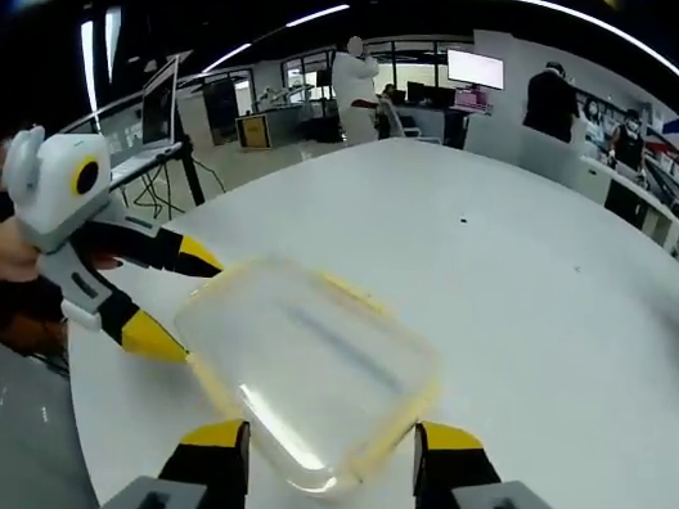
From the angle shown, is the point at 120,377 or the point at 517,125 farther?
the point at 517,125

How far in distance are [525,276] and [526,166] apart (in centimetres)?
70.0

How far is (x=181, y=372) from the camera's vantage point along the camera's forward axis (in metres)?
0.20

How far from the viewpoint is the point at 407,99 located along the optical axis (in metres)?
3.69

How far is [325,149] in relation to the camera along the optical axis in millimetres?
3650

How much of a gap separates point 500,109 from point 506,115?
3.71 inches

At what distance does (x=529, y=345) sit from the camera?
20.9cm

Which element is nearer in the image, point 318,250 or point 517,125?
point 318,250

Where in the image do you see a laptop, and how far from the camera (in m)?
(158, 108), 0.524 m

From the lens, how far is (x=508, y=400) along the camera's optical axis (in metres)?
0.17

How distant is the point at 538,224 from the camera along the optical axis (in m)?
0.42

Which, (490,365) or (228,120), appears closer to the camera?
(490,365)

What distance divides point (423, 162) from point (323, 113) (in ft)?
13.76

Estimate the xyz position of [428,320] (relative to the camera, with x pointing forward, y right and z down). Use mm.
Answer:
(244, 87, 62)

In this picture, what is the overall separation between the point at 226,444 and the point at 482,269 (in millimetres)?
327

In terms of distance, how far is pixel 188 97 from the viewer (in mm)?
4323

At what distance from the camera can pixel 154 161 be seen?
0.52 metres

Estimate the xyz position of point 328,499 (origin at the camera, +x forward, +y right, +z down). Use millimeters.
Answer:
(118, -5, 153)
